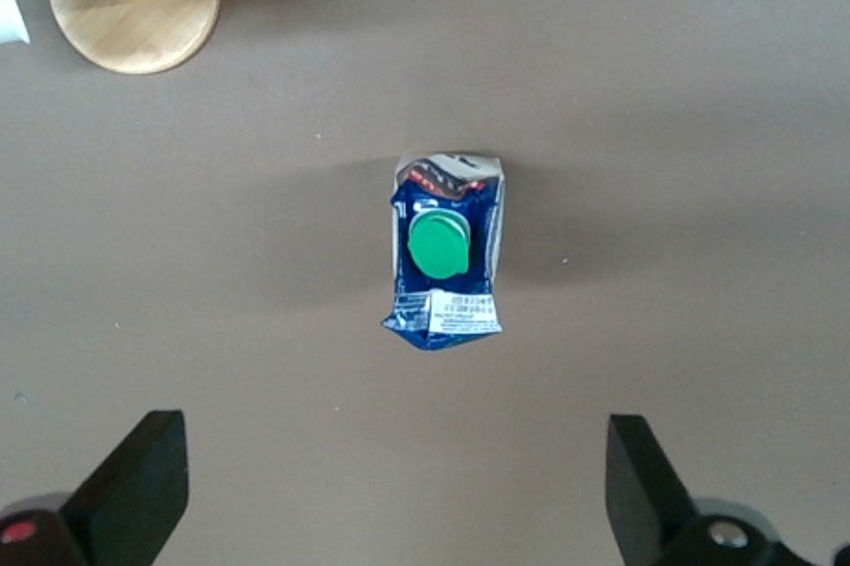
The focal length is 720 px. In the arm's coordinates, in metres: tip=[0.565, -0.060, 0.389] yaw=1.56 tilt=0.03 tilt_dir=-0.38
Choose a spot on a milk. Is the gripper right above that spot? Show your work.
Milk: pixel (447, 247)
Going straight down, the gripper lands at: (425, 265)
Error right in the picture ≈ 0.011 m
Error up in the picture ≈ 0.009 m
Picture right, in the arm's axes = (cos(yaw), sin(yaw)) = (cos(1.56), sin(1.56)) = (0.011, 1.000)
Picture up, in the arm's axes = (-sin(yaw), cos(yaw)) = (-1.000, 0.011)
Move = error right * picture right + error up * picture up = 0.011 * (0.011, 1.000) + 0.009 * (-1.000, 0.011) = (-0.009, 0.011) m
New position = tip + move = (0.565, -0.060) + (-0.009, 0.011) = (0.556, -0.049) m
Distance to move = sqrt((-0.009)^2 + 0.011^2) = 0.014 m
Lined up (within 0.02 m)? 0.014 < 0.02, so yes
